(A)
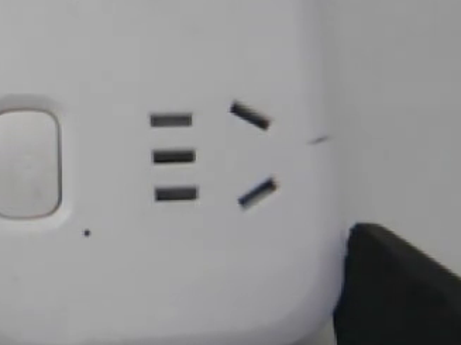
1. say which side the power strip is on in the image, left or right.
left
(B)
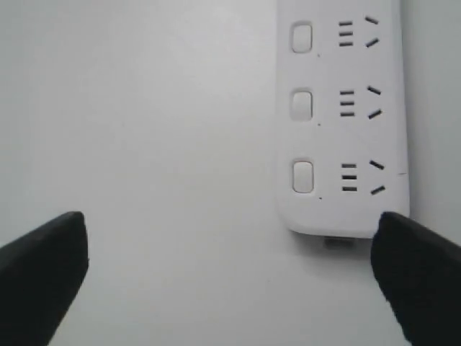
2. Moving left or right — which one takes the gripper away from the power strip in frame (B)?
left
